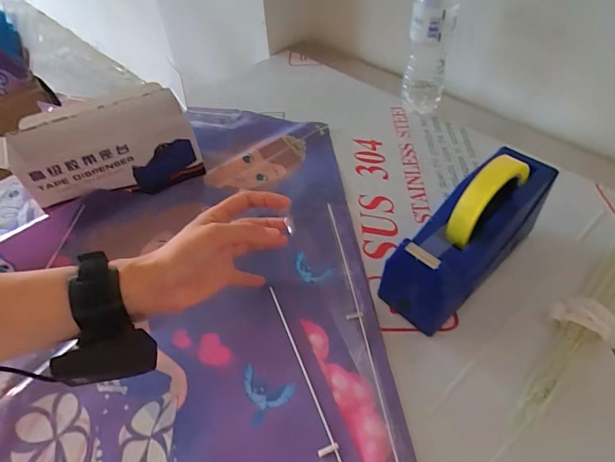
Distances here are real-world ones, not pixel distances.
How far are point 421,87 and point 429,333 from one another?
42.0 cm

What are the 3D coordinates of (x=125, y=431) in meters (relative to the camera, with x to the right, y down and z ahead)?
(-0.161, 0.177, 0.342)

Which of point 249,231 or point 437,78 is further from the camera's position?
point 437,78

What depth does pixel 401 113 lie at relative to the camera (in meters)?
0.633

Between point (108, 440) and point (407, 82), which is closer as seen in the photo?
point (108, 440)

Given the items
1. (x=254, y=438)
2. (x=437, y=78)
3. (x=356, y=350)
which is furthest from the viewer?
(x=437, y=78)

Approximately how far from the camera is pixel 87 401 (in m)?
0.363

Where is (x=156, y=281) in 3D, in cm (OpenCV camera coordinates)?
(-12.1, 4.1, 30.9)

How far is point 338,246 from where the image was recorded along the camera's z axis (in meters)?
0.459

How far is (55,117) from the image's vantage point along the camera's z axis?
50.6cm

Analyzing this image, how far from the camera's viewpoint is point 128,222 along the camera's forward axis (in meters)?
0.491

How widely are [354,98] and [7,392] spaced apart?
607 millimetres

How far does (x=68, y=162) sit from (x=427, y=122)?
20.20 inches

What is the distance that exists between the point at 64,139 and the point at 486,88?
0.624 meters

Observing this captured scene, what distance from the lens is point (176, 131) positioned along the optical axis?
1.634 ft

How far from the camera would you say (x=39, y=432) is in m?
0.346

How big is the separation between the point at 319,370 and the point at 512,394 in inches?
6.76

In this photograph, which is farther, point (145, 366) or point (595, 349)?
point (595, 349)

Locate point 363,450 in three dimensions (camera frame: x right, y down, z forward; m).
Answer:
(0.046, 0.181, 0.319)

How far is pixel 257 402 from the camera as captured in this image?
1.162 ft

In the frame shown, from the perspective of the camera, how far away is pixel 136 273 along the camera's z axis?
1.011 ft

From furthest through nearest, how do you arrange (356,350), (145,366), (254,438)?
(356,350) → (254,438) → (145,366)

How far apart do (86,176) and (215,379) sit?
0.301 meters
